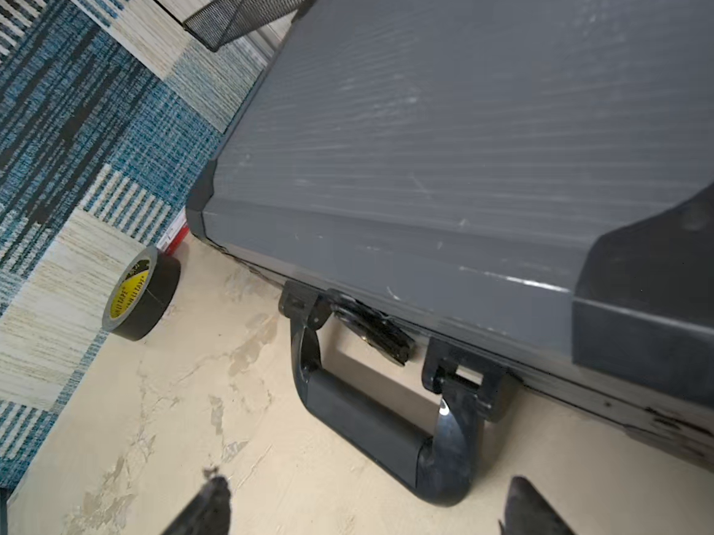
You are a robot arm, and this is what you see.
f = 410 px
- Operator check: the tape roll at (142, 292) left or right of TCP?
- My answer: left.
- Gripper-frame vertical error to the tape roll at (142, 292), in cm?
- Shift 14.0 cm down.
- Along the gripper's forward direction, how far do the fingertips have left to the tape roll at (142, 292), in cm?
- 33.9 cm or so.
